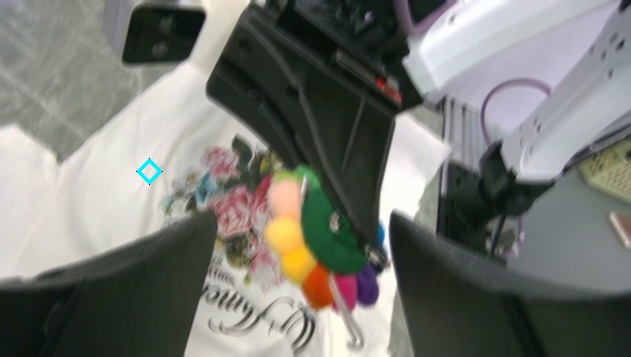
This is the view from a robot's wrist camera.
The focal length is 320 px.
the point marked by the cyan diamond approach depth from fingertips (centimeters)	17.1
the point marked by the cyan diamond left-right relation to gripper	left
